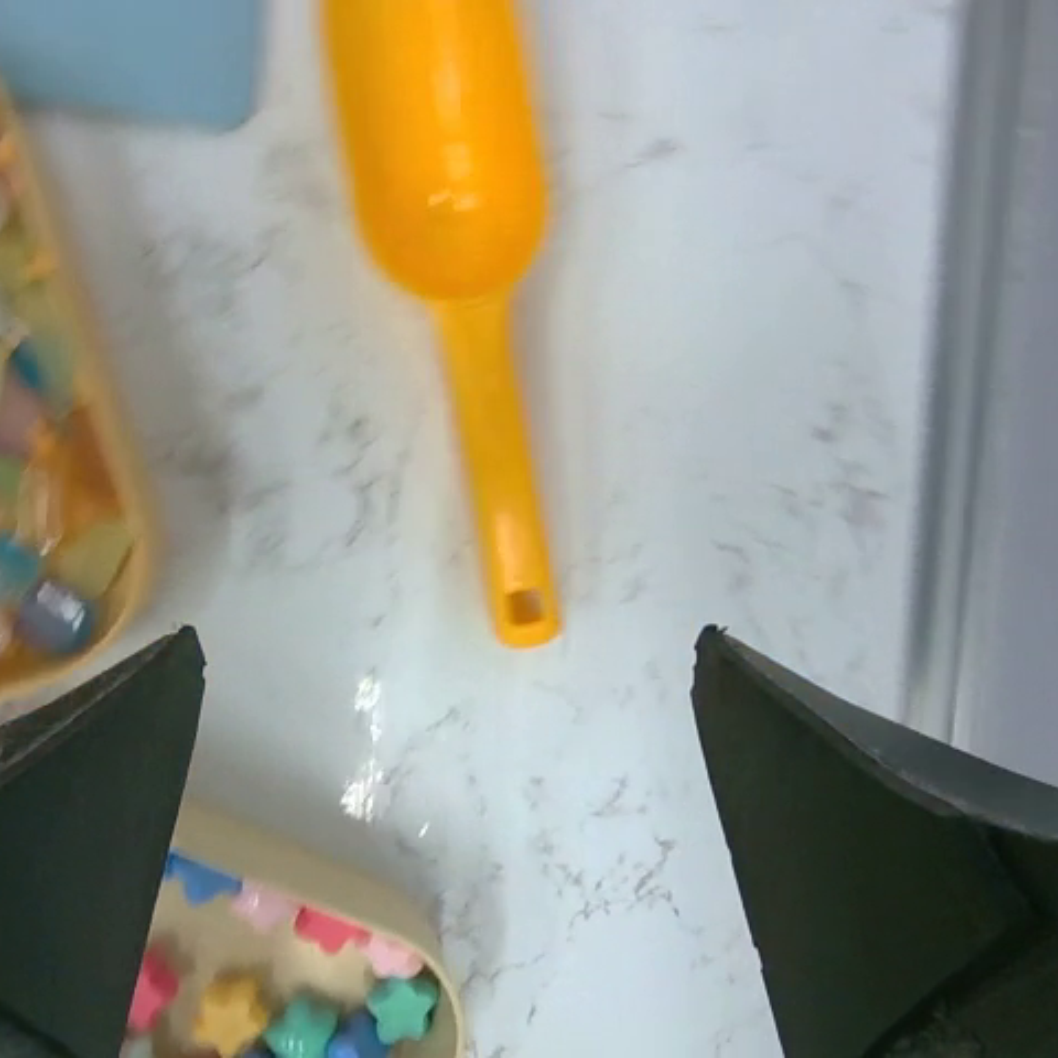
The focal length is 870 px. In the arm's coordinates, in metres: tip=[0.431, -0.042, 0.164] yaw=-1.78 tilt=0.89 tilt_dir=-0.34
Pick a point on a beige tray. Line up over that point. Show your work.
Beige tray: at (208, 942)
Going straight down, the gripper lands at: (377, 598)
Gap right in the image ≈ -0.057 m
Gap up in the image ≈ -0.113 m
Image right, in the arm's axes = (cos(yaw), sin(yaw)) = (cos(-1.78), sin(-1.78)) = (-0.208, -0.978)
Image up, in the arm's axes = (-sin(yaw), cos(yaw)) = (0.978, -0.208)
Move = gap right × image right + gap up × image up = -0.057 × (-0.208, -0.978) + (-0.113) × (0.978, -0.208) = (-0.099, 0.079) m
Goal = tip + move = (0.431, -0.042) + (-0.099, 0.079) = (0.332, 0.037) m
Length of the move = √((-0.099)² + 0.079²) = 0.127 m
Lined up before the move (within 0.02 m)? 0.127 ≥ 0.02, so no
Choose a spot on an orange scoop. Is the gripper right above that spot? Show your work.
Orange scoop: at (428, 71)
Going straight down, the gripper lands at: (377, 598)
Gap right in the image ≈ 0.010 m
Gap up in the image ≈ 0.151 m
Image right, in the arm's axes = (cos(yaw), sin(yaw)) = (cos(-1.78), sin(-1.78)) = (-0.208, -0.978)
Image up, in the arm's axes = (-sin(yaw), cos(yaw)) = (0.978, -0.208)
Move = gap right × image right + gap up × image up = 0.010 × (-0.208, -0.978) + 0.151 × (0.978, -0.208) = (0.146, -0.041) m
Goal = tip + move = (0.431, -0.042) + (0.146, -0.041) = (0.577, -0.083) m
Length of the move = √(0.146² + (-0.041)²) = 0.152 m
Lined up (within 0.02 m)? 0.152 ≥ 0.02, so no
